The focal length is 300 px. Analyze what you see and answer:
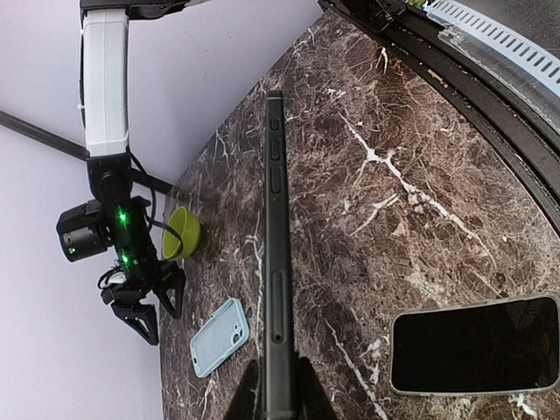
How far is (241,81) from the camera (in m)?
0.739

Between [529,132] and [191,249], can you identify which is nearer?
[529,132]

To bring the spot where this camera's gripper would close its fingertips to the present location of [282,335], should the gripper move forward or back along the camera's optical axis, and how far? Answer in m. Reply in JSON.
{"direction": "back", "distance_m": 0.021}

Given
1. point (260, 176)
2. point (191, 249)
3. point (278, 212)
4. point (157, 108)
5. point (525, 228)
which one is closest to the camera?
point (278, 212)

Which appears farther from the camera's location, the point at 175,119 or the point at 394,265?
the point at 175,119

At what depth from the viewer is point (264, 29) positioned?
0.635 m

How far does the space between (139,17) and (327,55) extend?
32.6cm

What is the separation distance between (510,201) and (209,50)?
2.285 ft

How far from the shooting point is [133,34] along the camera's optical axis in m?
0.579

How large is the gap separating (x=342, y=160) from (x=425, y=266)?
0.587 ft

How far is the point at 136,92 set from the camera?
2.301 ft

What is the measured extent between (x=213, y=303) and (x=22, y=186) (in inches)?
23.89

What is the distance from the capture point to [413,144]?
0.978ft

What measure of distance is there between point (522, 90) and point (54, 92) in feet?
3.182

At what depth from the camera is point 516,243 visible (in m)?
0.187

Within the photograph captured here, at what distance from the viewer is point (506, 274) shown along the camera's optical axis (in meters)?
0.187

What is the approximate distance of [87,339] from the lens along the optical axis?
526 millimetres

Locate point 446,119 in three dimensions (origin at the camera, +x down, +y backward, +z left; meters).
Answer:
(-0.097, -0.273, -0.185)

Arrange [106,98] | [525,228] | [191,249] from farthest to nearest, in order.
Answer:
[191,249] > [106,98] > [525,228]

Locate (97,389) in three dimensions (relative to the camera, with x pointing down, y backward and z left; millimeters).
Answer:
(372, -473, 364)

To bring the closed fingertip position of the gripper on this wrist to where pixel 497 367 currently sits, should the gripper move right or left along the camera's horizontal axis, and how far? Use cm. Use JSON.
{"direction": "right", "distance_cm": 16.6}

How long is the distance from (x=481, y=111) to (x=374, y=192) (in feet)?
0.496

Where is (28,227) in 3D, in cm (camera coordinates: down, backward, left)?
(3.9, -56.1, 59.3)

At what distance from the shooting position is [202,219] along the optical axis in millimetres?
630

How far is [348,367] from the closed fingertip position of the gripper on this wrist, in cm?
21.6

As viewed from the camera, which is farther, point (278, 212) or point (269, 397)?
point (278, 212)

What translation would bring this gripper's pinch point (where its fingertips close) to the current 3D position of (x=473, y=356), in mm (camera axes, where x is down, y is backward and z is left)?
(59, -85, -153)
